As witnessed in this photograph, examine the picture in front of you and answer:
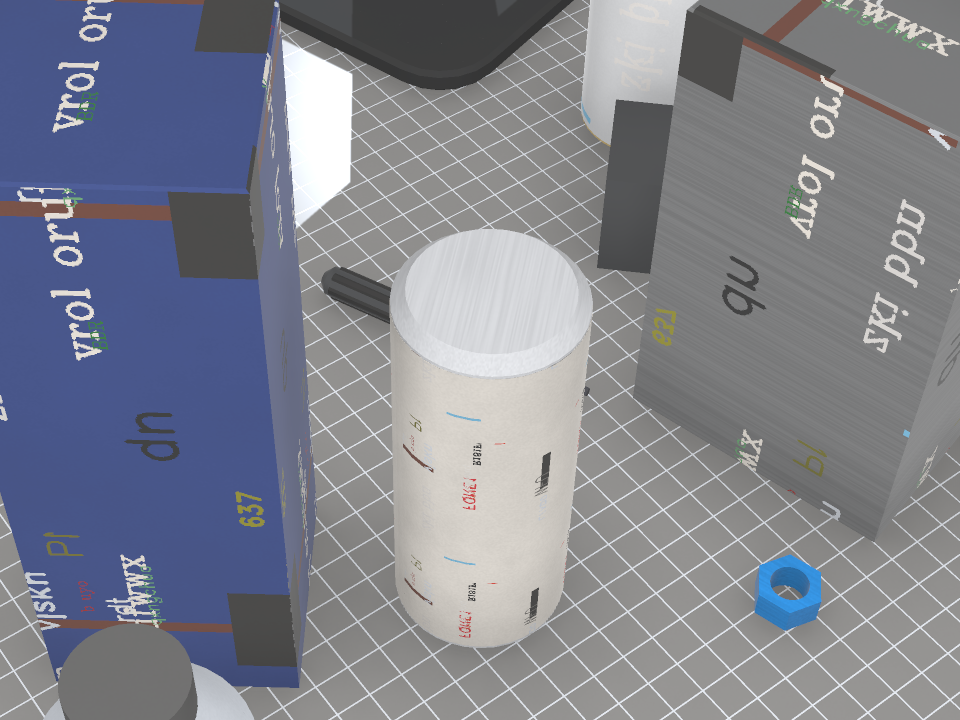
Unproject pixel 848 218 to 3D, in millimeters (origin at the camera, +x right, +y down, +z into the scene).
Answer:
(103, -40, 489)

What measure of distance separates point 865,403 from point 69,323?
0.808ft

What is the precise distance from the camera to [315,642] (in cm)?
53.7

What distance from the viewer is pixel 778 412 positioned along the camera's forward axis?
559 millimetres

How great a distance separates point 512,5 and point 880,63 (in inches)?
11.51

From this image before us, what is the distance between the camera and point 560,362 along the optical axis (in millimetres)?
444

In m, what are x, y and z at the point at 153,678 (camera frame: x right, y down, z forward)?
(-0.074, 0.072, 0.395)

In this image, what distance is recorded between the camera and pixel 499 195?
2.205ft

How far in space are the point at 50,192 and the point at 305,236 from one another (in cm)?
28.1

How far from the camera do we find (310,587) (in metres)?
0.55

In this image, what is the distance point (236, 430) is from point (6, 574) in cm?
15.5

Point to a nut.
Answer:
(795, 579)

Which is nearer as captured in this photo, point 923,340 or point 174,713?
point 174,713

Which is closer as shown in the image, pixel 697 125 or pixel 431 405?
pixel 431 405

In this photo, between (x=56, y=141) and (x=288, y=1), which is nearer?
(x=56, y=141)

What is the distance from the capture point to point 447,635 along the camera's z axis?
0.53 metres

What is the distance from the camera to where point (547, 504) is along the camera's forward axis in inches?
19.25

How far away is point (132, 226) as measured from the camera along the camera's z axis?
38.2cm
